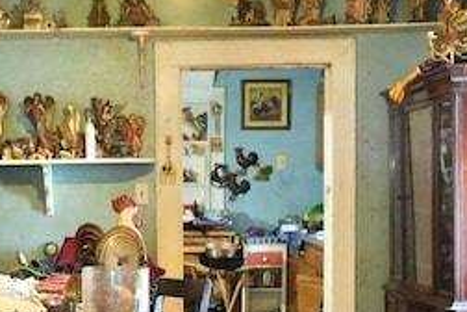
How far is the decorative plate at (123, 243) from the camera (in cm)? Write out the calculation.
Endpoints: (95, 249), (145, 248)
Real span: about 19.3 cm
Span in the image = sqrt((145 - 95)^2 + (249 - 248)^2) = 50 px
Focal length: about 1010 px
Distance = focal length * real span / span in the image = 1010 * 19.3 / 50 = 389.9 cm
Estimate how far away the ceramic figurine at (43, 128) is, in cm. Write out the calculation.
Endpoints: (37, 92), (46, 157)
Real span: about 34.0 cm
Span in the image = sqrt((46 - 37)^2 + (157 - 92)^2) = 66 px
Distance = focal length * real span / span in the image = 1010 * 34.0 / 66 = 520.3 cm
